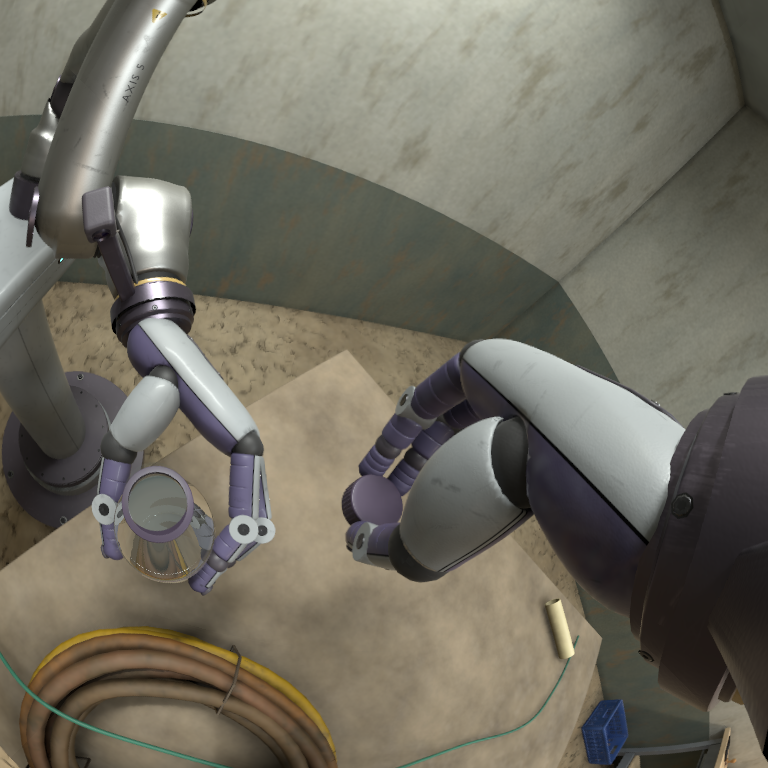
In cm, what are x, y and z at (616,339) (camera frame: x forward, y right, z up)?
(164.4, 134.7, 25.8)

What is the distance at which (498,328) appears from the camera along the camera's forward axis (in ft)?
7.564

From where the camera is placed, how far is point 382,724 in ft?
0.798

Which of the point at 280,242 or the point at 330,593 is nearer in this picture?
the point at 330,593

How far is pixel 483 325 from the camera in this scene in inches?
87.46

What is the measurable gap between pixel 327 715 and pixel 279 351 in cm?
137.1

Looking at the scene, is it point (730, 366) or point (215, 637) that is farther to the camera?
point (730, 366)

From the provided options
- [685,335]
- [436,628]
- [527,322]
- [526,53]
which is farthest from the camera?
[527,322]

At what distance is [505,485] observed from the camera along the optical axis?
7.6 centimetres

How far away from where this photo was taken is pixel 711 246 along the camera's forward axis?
1.112m

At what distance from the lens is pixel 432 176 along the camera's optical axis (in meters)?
1.158

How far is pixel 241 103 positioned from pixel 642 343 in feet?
6.983

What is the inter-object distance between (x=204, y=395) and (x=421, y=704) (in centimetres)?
41.5

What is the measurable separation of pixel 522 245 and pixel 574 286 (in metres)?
0.551

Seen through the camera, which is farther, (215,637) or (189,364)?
(215,637)

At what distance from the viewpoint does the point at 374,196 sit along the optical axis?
1186 mm

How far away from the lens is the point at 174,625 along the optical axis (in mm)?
215

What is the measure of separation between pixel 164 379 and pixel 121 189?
14.6 cm

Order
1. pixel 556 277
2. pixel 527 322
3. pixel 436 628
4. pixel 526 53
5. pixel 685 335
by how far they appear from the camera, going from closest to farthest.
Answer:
pixel 436 628
pixel 526 53
pixel 685 335
pixel 556 277
pixel 527 322

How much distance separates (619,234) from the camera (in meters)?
1.588

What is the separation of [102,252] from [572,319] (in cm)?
222.9

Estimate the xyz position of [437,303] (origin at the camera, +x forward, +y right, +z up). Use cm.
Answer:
(189.2, 30.5, 46.0)

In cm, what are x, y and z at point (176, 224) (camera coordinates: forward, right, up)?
(20.1, -15.4, 11.8)
